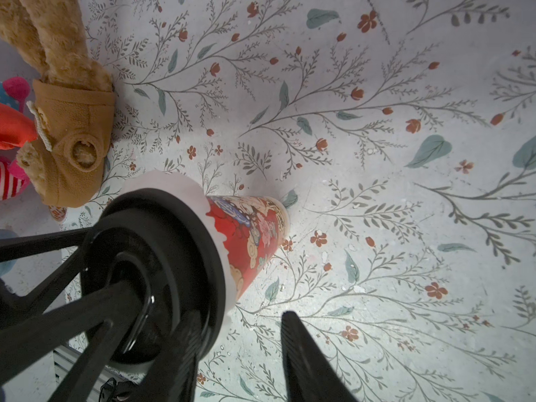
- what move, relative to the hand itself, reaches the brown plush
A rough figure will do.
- left: 0.26 m, up: 0.14 m, forward: 0.28 m
